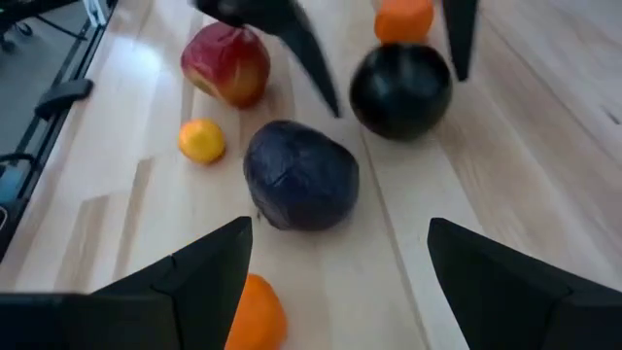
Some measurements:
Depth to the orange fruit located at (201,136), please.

That's 21.5 cm.

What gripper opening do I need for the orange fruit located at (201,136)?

Close to 3.0 cm.

